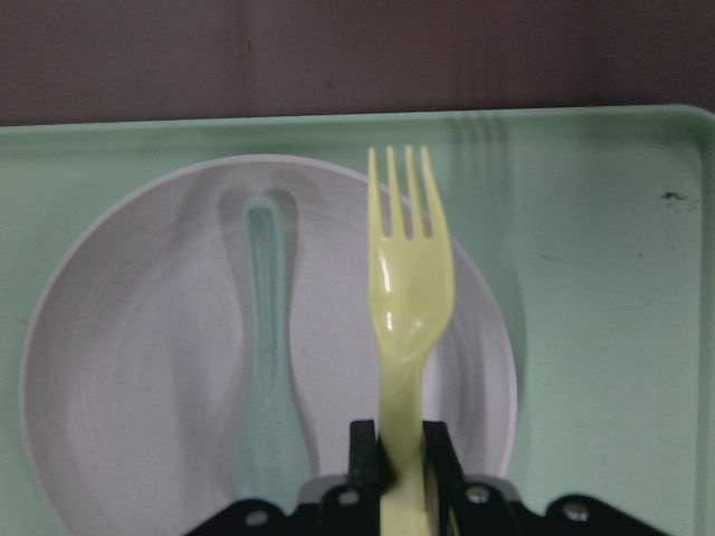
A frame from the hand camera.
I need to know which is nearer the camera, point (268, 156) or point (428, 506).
Point (428, 506).
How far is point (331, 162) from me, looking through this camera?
22.1cm.
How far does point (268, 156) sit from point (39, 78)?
10.7cm.
